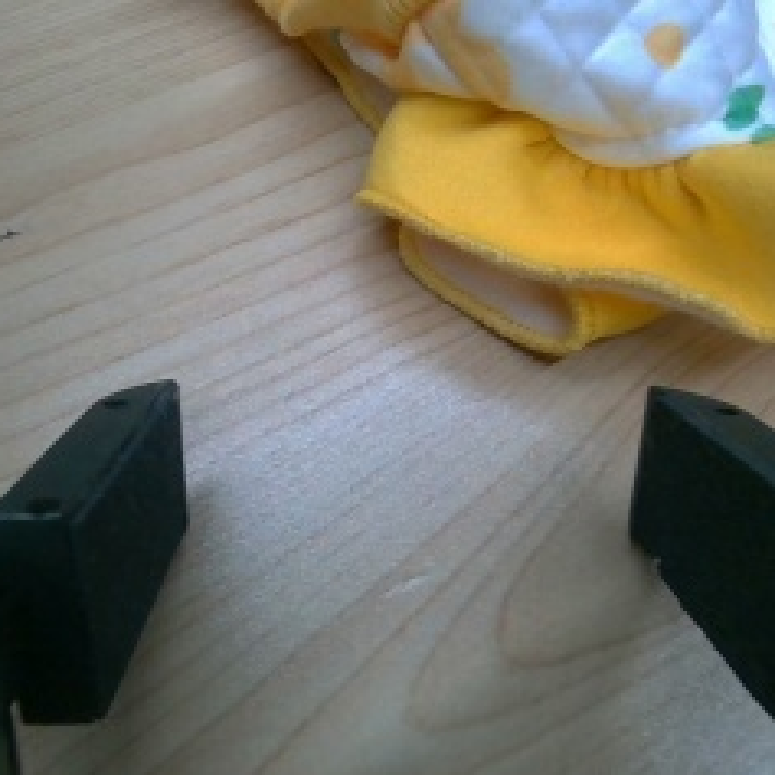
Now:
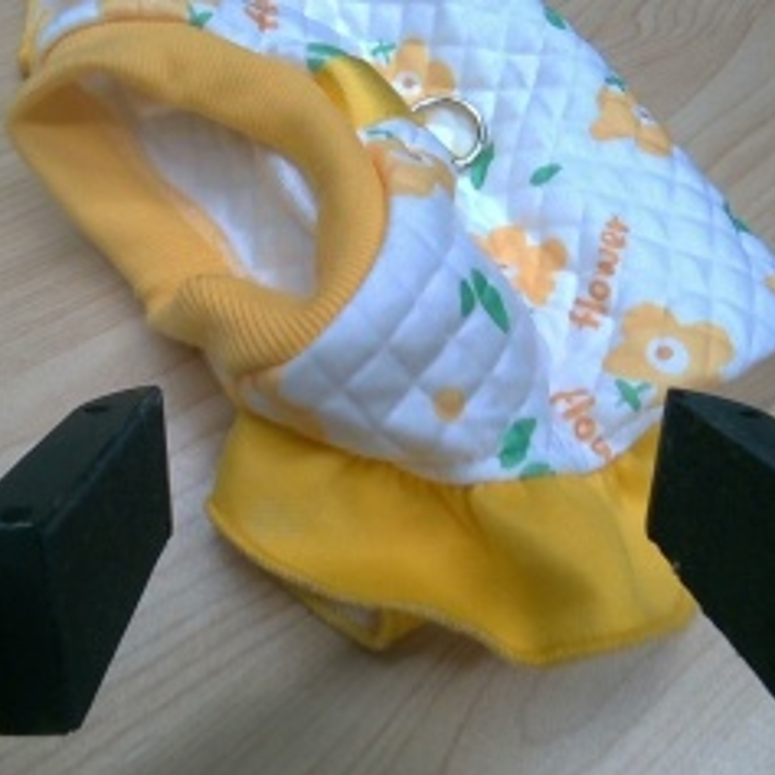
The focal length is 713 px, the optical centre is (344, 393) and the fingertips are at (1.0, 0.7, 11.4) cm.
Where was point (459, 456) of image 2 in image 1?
[674, 113]
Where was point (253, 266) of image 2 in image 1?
out of view
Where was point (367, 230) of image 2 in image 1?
out of view
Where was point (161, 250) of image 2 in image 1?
out of view
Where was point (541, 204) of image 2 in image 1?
out of view
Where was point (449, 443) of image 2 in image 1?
[665, 92]
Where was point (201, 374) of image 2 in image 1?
[337, 102]
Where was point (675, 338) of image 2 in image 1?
out of view
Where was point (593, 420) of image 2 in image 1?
out of view
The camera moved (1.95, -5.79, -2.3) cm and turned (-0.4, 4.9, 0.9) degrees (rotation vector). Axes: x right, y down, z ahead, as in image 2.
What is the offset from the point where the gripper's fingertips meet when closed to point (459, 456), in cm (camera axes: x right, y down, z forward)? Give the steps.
Match in image 1: (674, 113)
Lens distortion: small
With the camera's turn undone = (674, 113) rotated by (0.4, -4.9, -0.9) degrees = (599, 112)
Parallax in y = 112 - 456 = -344 px
Pixels from centre = 112 - 393 = -281 px
Depth = (focal length * move down - pixels from centre * move ahead) / parallax = (713 * (-5.79) - (-281) * (-2.3)) / (-344) = (-4128.27 - 646.3) / (-344) = -4774.57 / (-344) = 13.9 cm
Right of the camera = (x - centre x) * depth / focal length = (459 - 344) * 13.9 / 713 = 2.2 cm
Down from the camera = (y - centre y) * depth / focal length = (456 - 393) * 13.9 / 713 = 1.2 cm
Offset = (right, down, depth) - fingertips = (2.2, 1.2, 13.9) - (1.0, 0.7, 11.4) = (1.2, 0.5, 2.5) cm
If I closed now, would that point be between the fingertips? no
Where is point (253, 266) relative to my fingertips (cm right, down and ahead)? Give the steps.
Match in image 1: out of view, so can't triangulate
Depth ~ 17.7 cm
Right of the camera = (x - centre x) * depth / focal length = (253 - 344) * 17.7 / 713 = -2.3 cm
Down from the camera = (y - centre y) * depth / focal length = (266 - 393) * 17.7 / 713 = -3.2 cm
Offset = (right, down, depth) - fingertips = (-2.3, -3.2, 17.7) - (1.0, 0.7, 11.4) = (-3.3, -3.9, 6.3) cm
If I closed now, would that point be between the fingertips? no
